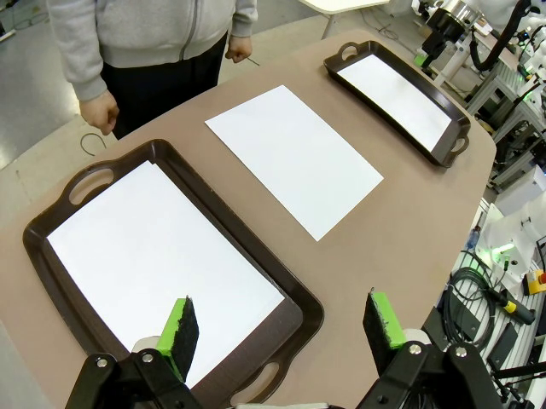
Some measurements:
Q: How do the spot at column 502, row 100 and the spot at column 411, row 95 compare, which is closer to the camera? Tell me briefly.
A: Should be the spot at column 411, row 95.
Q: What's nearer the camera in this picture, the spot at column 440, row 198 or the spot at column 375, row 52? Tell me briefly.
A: The spot at column 440, row 198 is closest.
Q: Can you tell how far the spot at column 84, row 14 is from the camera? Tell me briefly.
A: Its depth is about 0.372 m.
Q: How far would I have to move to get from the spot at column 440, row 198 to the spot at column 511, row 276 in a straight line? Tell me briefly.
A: It's about 0.416 m.
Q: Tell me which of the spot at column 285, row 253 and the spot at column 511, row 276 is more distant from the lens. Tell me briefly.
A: I think the spot at column 511, row 276.
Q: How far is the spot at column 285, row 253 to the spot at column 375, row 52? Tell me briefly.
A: I'd say 0.694 m.
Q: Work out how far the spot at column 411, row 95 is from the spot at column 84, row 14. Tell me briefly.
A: My estimate is 0.789 m.
